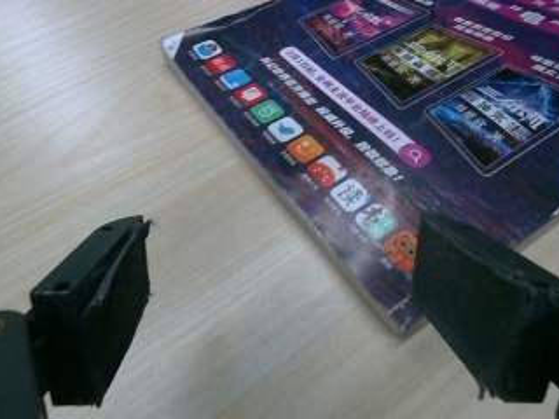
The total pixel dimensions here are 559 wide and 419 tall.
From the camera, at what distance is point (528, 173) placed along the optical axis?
157 millimetres

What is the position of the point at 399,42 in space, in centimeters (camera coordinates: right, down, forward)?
(6.3, -8.8, 20.5)

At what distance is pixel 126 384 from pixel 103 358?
0.065 meters

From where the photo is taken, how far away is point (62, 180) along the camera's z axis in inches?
6.62

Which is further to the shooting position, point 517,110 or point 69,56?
point 69,56

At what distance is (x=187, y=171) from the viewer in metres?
0.169

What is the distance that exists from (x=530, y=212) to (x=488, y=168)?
0.023 meters

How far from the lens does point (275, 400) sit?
0.394ft

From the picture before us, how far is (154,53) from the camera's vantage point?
21.7 cm

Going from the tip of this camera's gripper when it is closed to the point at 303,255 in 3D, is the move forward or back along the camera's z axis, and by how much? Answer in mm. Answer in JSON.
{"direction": "forward", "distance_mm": 33}

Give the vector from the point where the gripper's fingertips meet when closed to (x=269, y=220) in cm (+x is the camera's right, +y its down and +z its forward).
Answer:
(-0.5, -0.3, 4.1)

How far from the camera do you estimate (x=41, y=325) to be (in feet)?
0.199

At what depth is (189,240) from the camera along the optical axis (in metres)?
0.151

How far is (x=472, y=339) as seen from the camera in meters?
0.077

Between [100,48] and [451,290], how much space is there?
0.232 m

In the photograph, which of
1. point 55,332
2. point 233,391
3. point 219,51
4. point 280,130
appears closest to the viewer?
point 55,332

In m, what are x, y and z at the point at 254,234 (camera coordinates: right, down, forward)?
(-0.010, 0.010, 0.152)

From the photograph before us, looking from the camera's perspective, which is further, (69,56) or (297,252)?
(69,56)

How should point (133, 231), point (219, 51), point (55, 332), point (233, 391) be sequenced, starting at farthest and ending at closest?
point (219, 51)
point (233, 391)
point (133, 231)
point (55, 332)

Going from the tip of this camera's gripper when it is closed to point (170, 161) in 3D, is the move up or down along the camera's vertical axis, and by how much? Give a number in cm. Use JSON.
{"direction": "up", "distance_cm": 3.0}

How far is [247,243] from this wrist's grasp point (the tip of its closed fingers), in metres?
0.039

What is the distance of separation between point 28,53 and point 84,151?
0.332 feet

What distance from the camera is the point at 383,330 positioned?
13.2cm

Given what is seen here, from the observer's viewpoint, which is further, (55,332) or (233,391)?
(233,391)

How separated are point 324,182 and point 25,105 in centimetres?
16.8

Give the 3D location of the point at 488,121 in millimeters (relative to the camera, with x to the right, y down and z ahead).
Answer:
(91, -39, 173)

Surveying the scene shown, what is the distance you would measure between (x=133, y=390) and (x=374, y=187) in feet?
0.377
